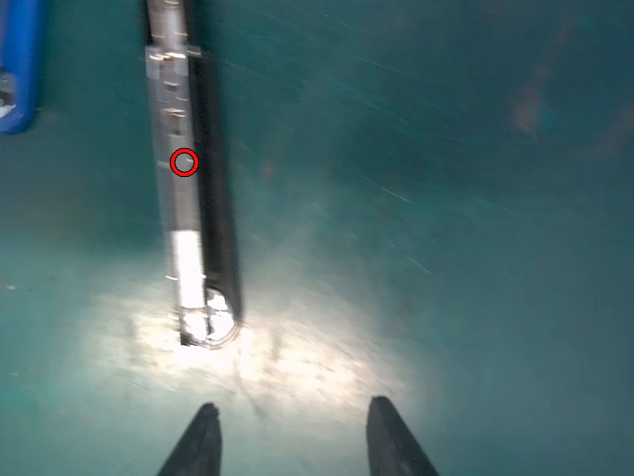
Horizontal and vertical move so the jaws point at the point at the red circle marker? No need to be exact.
0.05 m left, 0.02 m up

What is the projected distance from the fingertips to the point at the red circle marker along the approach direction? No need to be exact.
Roughly 0.12 m

